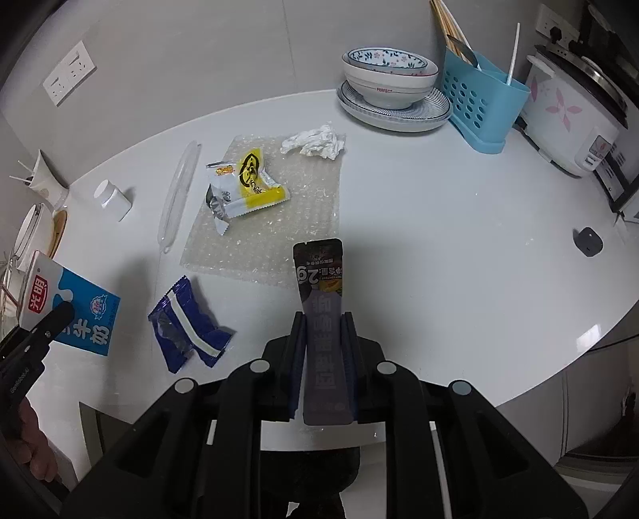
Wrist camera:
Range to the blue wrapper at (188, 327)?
Approx. 20.0 centimeters
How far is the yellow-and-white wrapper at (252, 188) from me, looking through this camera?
Approx. 27.4 centimeters
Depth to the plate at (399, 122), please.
Approx. 28.8 centimeters
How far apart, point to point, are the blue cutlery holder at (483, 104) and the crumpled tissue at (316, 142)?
Approx. 25.6 centimeters
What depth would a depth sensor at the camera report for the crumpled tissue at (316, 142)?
Approx. 27.8 centimeters
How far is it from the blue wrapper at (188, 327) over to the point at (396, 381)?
Approx. 20.3 centimeters
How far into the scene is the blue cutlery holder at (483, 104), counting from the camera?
Approx. 24.8 centimeters
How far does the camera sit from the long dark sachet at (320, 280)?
Approx. 12.8 centimeters
